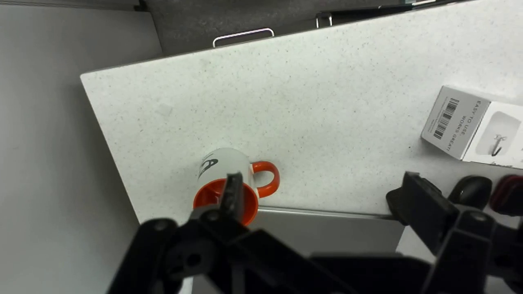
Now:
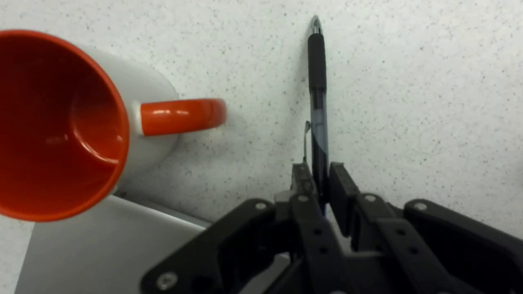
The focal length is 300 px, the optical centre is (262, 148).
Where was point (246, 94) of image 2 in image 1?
[277, 149]
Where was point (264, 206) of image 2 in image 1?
on the gripper
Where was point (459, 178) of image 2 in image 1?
[380, 161]
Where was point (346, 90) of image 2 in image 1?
[322, 137]
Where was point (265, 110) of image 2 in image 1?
[287, 154]
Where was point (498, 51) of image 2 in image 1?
[389, 104]
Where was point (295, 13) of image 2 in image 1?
[293, 110]
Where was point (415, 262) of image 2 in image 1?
on the gripper
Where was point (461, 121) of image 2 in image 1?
[377, 137]
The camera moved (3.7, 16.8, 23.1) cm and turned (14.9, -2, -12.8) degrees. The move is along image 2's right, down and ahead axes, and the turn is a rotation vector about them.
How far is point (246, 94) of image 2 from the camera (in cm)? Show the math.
Match in image 1: (277, 149)
Lens distortion: small
Without the rotation = (277, 149) rotated by (-14.9, 2, 12.8) degrees = (279, 233)
Disparity in y = 233 − 94 = 139 px
Pixels from centre = 233 − 148 = 85 px
Depth = (focal length × move down − pixels from centre × move ahead) / disparity = (300 × 16.8 − 85 × 23.1) / 139 = (5040 − 1963.5) / 139 = 3076.5 / 139 = 22.1 cm
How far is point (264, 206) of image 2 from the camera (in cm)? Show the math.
Match in image 1: it moves with the camera, so can't triangulate
Estimated depth ≈ 11.9 cm
